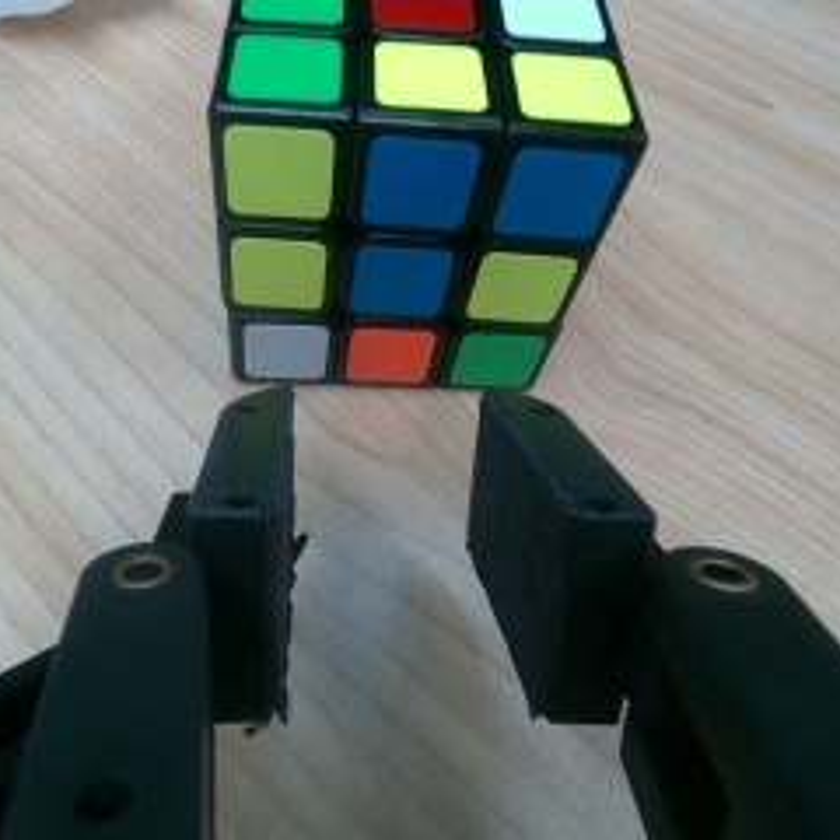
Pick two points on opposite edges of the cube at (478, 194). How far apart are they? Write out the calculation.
Real span ≈ 4.8 cm
Opposite edges: (215, 194), (621, 194)
Apparent span = 621 − 215 = 406 px
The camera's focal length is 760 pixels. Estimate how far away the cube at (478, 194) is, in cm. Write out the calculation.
Distance from the camera = focal length × real span / apparent span = 760 × 4.8 / 406 = 9.0 cm
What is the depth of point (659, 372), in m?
0.14
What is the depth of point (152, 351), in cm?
14.3
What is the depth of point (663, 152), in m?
0.18
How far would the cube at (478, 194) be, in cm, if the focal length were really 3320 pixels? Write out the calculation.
Distance from the camera = focal length × real span / apparent span = 3320 × 4.8 / 406 = 39.3 cm
